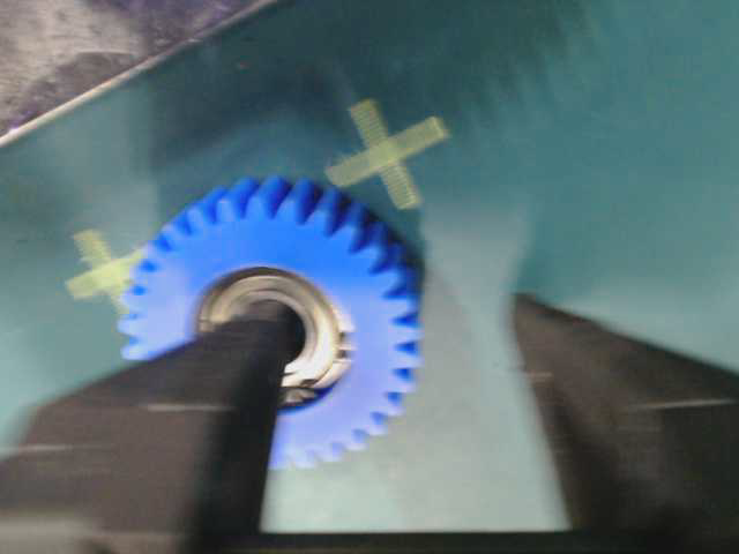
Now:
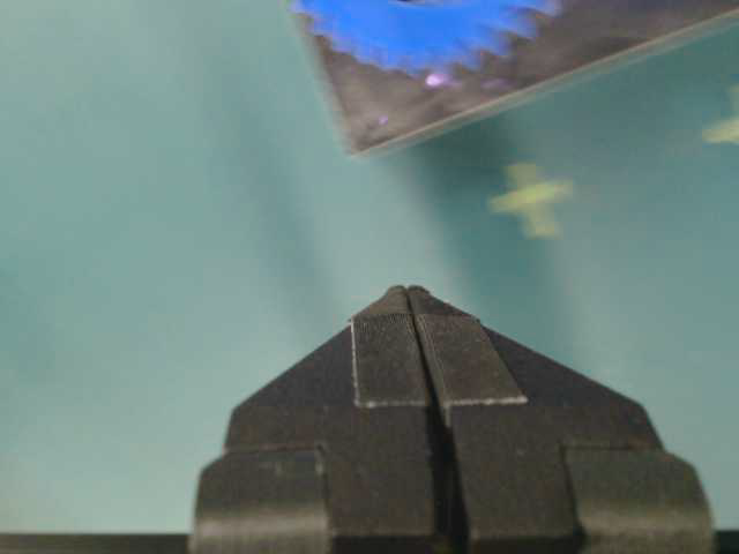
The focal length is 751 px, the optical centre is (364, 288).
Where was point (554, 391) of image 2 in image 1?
on the gripper
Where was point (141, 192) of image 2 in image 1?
out of view
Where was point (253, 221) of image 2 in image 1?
out of view
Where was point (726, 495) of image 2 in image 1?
out of view
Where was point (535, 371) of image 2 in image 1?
on the gripper
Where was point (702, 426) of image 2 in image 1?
out of view
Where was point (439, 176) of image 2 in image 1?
out of view
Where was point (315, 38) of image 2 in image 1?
out of view
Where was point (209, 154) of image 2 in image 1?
out of view
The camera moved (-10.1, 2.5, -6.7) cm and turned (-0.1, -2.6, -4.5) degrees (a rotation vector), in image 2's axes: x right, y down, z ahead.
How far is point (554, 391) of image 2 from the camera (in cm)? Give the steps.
In image 1: it moves with the camera, so can't triangulate
Depth: about 9.7 cm
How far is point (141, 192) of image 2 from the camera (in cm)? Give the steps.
In image 1: out of view, so can't triangulate
Depth: about 25.7 cm
